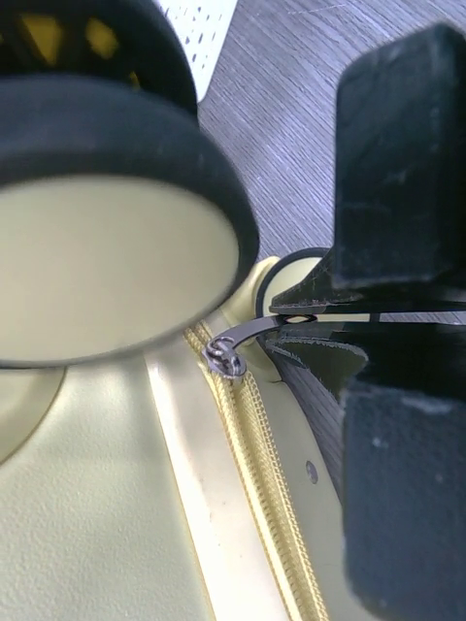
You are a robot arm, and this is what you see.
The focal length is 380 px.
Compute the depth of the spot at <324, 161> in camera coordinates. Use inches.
9 inches
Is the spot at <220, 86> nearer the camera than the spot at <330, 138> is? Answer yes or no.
no
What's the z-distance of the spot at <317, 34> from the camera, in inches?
9 inches
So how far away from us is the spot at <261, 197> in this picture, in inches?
9 inches
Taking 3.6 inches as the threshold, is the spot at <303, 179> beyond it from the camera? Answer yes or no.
yes
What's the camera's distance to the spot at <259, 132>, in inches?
10 inches
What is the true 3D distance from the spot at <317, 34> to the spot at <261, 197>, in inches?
4 inches
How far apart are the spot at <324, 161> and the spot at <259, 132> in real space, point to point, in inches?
2 inches
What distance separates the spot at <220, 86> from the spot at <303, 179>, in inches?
4 inches
